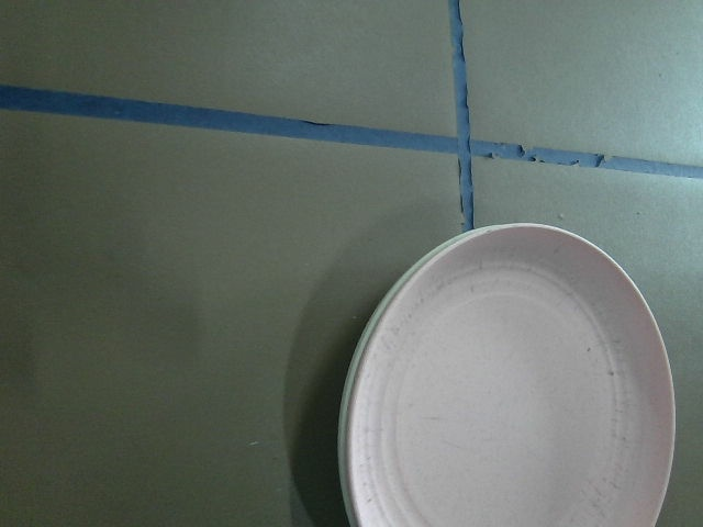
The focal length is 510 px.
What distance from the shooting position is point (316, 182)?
0.888ft

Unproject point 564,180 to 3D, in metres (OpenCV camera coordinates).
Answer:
(0.145, -0.059, 0.349)

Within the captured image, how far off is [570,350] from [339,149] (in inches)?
7.46

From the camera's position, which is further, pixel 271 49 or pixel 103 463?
pixel 271 49

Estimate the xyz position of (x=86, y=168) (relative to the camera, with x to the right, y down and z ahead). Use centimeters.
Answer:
(-11.6, -4.3, 22.4)

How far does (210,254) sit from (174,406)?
0.238ft

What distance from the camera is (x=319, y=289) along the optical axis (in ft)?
0.88

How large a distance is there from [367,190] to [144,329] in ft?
0.44

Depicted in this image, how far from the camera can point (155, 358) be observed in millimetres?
233

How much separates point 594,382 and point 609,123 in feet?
0.61

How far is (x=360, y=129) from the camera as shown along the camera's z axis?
28.3 cm

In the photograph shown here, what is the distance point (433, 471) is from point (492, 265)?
4.65 inches

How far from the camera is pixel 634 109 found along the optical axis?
0.39 m

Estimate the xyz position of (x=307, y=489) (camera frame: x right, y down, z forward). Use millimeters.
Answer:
(-23, 113, 260)

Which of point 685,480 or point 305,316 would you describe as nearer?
point 305,316

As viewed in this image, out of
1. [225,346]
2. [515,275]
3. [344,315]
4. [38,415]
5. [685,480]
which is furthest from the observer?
[685,480]

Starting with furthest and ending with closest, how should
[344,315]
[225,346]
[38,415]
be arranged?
1. [344,315]
2. [225,346]
3. [38,415]

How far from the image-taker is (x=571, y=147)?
1.161 feet

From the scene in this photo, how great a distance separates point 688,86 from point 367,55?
0.978 ft

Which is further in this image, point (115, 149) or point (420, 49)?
point (420, 49)

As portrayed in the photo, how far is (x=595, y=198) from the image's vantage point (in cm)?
36.2

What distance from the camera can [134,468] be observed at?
8.92 inches

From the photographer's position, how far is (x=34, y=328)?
213 millimetres
